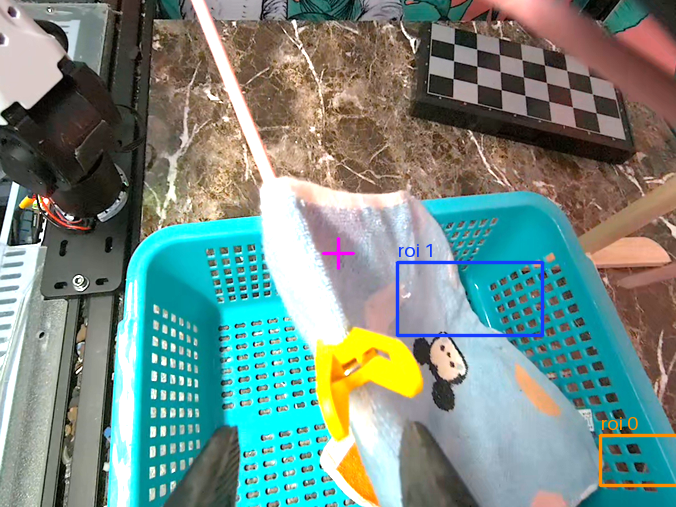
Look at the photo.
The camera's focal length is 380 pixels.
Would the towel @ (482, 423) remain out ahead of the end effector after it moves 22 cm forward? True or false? false
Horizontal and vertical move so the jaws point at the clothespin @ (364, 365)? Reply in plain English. For a straight-on approach to the clothespin @ (364, 365), shift the end effector 1.5 cm right and 0.1 cm up.
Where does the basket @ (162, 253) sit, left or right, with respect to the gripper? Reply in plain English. The basket @ (162, 253) lies to the gripper's left.
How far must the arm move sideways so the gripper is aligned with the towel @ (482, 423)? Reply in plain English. The left/right displacement of the towel @ (482, 423) relative to the tool tip is 11.5 cm right.
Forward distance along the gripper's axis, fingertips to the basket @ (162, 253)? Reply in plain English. Ignoring sideways offset, the basket @ (162, 253) is ahead of the fingertips along the gripper's axis by 17.3 cm.
